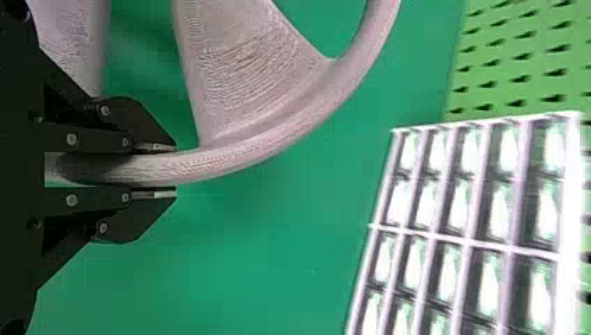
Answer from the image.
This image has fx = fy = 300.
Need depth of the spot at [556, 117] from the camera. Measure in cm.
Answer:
approx. 33.4 centimeters
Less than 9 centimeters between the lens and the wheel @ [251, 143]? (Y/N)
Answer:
N
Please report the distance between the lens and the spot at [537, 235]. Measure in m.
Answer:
approx. 0.304 meters
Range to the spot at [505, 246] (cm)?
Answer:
approx. 32.0 centimeters
